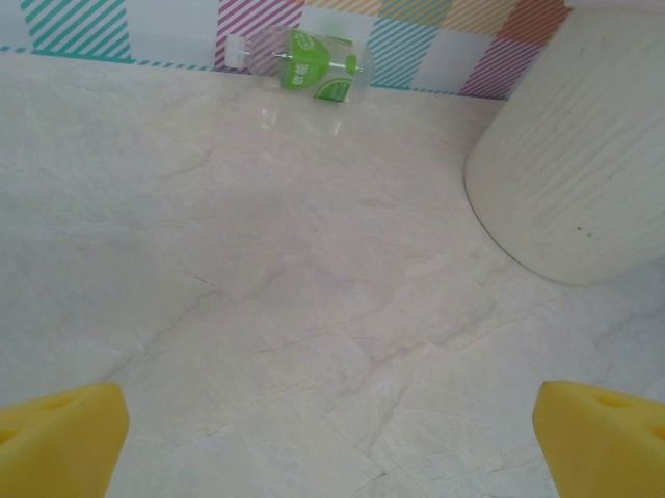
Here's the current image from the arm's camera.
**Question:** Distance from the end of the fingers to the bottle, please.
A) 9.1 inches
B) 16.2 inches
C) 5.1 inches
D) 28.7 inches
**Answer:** B)

